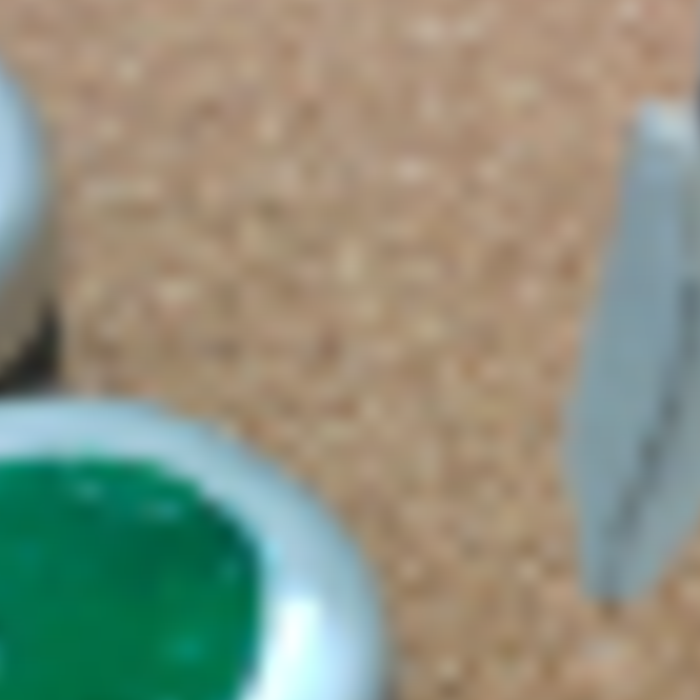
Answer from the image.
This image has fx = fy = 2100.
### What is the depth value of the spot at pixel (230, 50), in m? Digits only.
0.318

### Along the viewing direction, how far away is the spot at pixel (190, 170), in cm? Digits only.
29.9

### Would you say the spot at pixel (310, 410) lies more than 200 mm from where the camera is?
Yes

